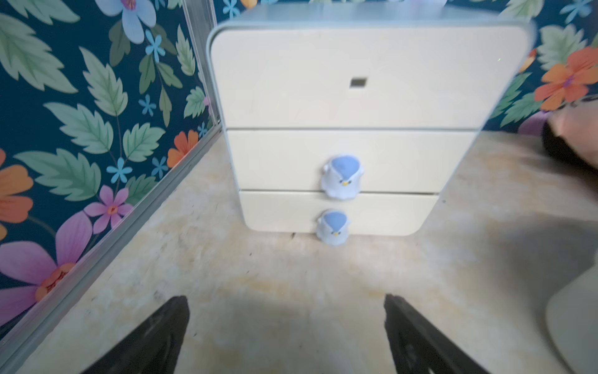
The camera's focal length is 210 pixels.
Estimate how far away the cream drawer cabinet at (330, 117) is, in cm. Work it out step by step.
True span ≈ 16.7 cm
Opposite edges: (222, 116), (486, 120)
Span in the image = √((486 − 222)² + (120 − 116)²) = 264 px
Depth = focal length × true span / span in the image = 210 × 16.7 / 264 = 13.3 cm
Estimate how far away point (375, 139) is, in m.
0.142
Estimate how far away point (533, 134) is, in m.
0.366
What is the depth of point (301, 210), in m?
0.192
